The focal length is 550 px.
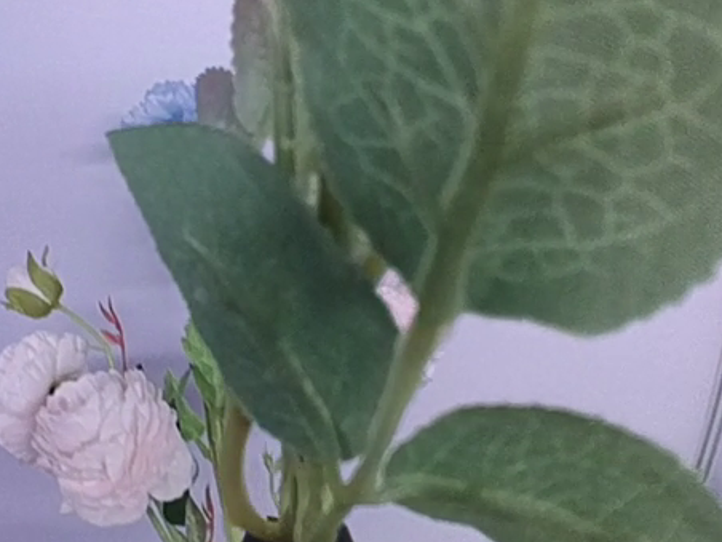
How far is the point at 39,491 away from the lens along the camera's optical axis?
17.27 inches

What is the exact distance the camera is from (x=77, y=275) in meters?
0.419

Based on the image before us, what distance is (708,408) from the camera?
784mm

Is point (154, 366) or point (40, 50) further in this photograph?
point (154, 366)

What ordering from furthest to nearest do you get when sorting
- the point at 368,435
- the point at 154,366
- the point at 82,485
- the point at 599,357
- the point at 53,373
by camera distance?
the point at 599,357
the point at 154,366
the point at 53,373
the point at 82,485
the point at 368,435

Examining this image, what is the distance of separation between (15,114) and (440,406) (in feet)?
1.658

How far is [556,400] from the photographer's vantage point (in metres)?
0.639

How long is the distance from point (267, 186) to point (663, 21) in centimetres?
4.7

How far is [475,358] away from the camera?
579 millimetres

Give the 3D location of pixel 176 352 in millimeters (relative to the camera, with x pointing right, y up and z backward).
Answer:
(-163, -73, -461)

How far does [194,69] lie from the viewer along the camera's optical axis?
0.420m

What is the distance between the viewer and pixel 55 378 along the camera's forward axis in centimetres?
23.7

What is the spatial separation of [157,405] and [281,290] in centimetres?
18.6

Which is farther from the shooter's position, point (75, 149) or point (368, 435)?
point (75, 149)

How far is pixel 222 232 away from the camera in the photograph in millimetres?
66

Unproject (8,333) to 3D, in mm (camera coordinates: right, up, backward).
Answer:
(-306, -56, -404)

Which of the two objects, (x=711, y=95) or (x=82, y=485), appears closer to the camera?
(x=711, y=95)

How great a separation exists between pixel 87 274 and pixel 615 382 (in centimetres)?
64.8

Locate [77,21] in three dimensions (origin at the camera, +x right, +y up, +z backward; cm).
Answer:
(-23.0, 20.9, -37.5)

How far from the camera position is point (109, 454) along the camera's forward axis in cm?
20.0

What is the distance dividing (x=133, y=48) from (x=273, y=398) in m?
0.423

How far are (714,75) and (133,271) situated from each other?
0.455 metres

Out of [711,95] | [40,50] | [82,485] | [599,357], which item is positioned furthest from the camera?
[599,357]
